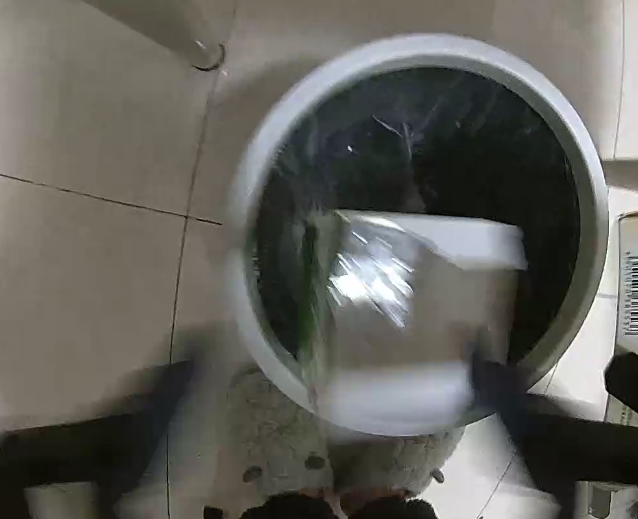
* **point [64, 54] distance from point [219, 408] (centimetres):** 54
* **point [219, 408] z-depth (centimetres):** 53
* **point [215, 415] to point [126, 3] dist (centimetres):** 52
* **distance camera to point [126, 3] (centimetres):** 18
